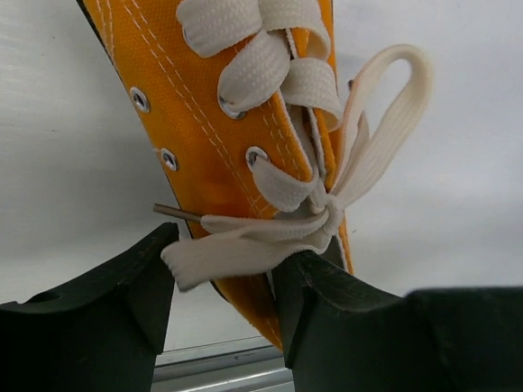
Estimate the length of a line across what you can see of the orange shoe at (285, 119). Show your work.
Physical size: about 9.4 cm
Edge pixels: (161, 162), (430, 69)
Size in the image = sqrt((430 - 161)^2 + (162 - 69)^2) = 285 px
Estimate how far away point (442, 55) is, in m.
0.183
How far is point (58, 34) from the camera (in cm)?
11.8
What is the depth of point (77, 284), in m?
0.085
